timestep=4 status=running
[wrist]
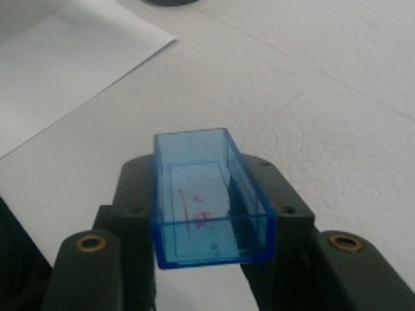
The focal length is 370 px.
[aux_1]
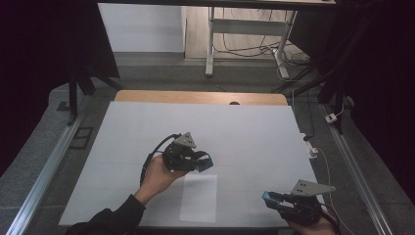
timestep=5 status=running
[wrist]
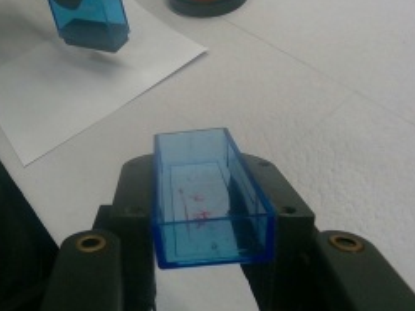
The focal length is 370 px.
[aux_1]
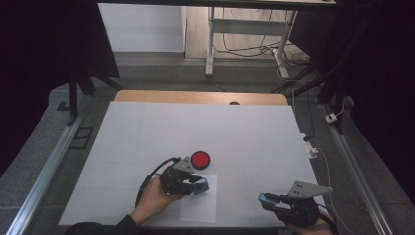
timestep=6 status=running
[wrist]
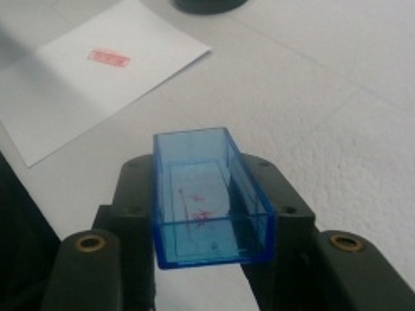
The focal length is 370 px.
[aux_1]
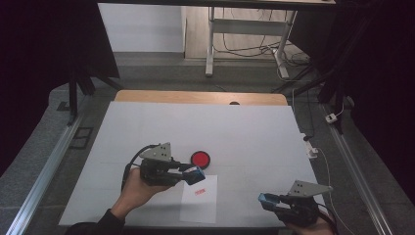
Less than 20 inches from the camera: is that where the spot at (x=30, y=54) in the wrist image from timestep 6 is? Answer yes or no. yes
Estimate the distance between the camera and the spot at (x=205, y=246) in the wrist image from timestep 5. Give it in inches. 3.0
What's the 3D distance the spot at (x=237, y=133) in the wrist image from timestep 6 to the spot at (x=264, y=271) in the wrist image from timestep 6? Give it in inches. 6.1
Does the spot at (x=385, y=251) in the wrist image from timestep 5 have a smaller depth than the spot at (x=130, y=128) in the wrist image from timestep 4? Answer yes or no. yes
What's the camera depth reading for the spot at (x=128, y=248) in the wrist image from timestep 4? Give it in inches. 2.9
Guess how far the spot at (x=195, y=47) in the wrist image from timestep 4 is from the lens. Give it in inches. 10.5
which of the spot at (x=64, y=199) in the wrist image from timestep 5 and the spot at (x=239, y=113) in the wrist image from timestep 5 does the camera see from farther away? spot at (x=239, y=113) in the wrist image from timestep 5
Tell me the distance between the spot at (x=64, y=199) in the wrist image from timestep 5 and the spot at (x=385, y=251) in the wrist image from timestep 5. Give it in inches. 6.8
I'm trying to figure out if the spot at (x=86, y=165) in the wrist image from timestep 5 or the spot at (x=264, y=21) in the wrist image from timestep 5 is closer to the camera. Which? spot at (x=86, y=165) in the wrist image from timestep 5
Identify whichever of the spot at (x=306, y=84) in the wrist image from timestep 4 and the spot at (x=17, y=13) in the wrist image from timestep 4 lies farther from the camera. spot at (x=17, y=13) in the wrist image from timestep 4
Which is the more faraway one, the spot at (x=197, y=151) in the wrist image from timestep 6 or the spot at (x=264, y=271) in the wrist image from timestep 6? spot at (x=197, y=151) in the wrist image from timestep 6
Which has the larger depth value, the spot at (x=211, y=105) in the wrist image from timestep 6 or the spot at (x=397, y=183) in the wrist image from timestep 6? spot at (x=211, y=105) in the wrist image from timestep 6
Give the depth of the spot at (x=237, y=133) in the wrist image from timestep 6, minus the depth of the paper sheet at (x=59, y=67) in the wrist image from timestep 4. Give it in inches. -1.4
